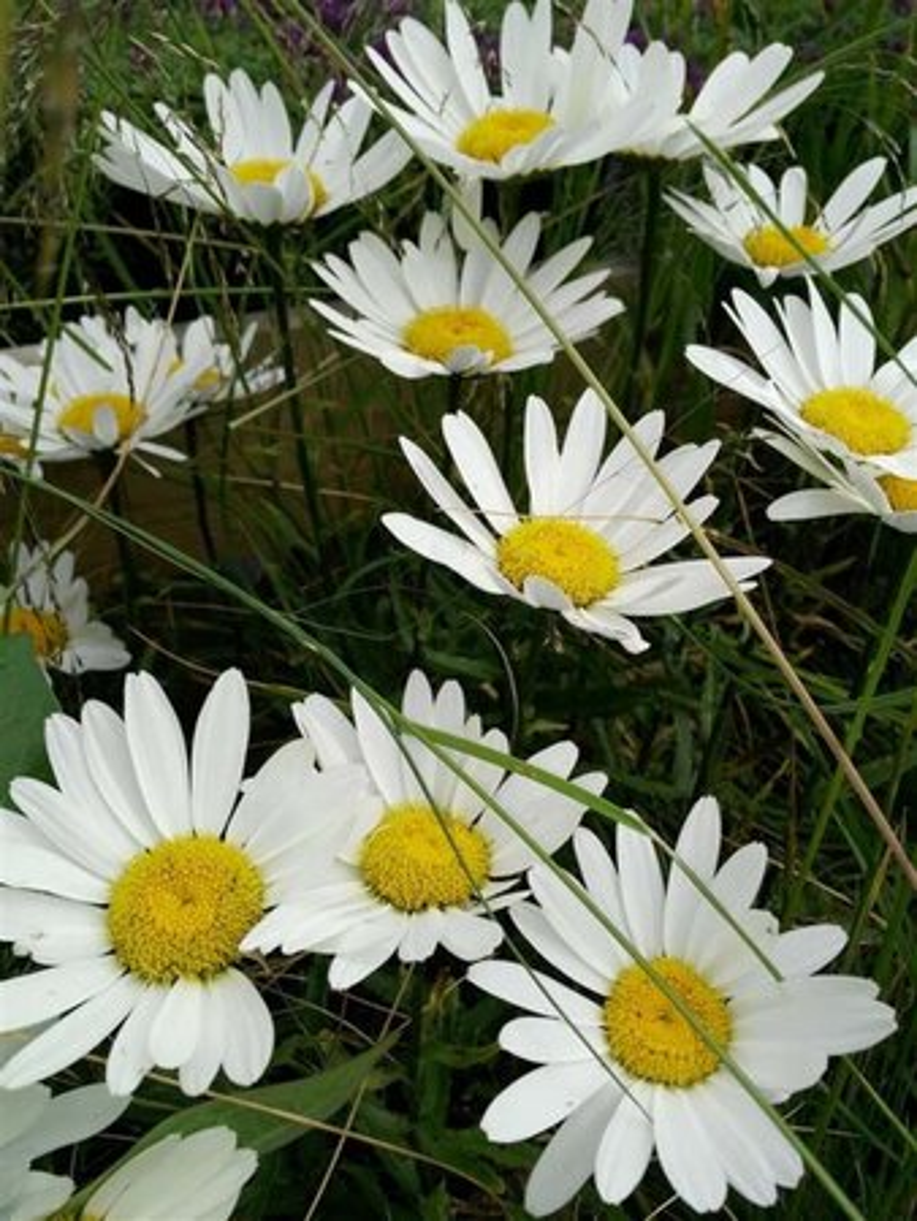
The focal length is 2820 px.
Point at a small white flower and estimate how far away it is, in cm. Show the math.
Position in the image: (573, 522)
Endpoints: (413, 470), (763, 568)
Size in the image = √((763 − 413)² + (568 − 470)²) = 363 px
Physical size ≈ 6.5 cm
Depth = focal length × physical size / size in the image = 2820 × 6.5 / 363 = 50.5 cm
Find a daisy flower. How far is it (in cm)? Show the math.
Position in the image: (649, 1037)
Endpoints: (552, 1211), (747, 847)
Size in the image = √((747 − 552)² + (1211 − 847)²) = 413 px
Physical size ≈ 6.3 cm
Depth = focal length × physical size / size in the image = 2820 × 6.3 / 413 = 43.0 cm
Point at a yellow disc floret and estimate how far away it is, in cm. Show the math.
Position in the image: (183, 910)
Endpoints: (118, 959), (248, 858)
Size in the image = √((248 − 118)² + (959 − 858)²) = 165 px
Physical size ≈ 2.6 cm
Depth = focal length × physical size / size in the image = 2820 × 2.6 / 165 = 44.4 cm
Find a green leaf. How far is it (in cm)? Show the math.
Position in the image: (278, 1105)
Endpoints: (137, 1149), (389, 1048)
Size in the image = √((389 − 137)² + (1149 − 1048)²) = 271 px
Physical size ≈ 4.2 cm
Depth = focal length × physical size / size in the image = 2820 × 4.2 / 271 = 43.7 cm
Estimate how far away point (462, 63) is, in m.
0.61
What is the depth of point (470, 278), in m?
0.59
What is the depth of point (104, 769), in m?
0.46
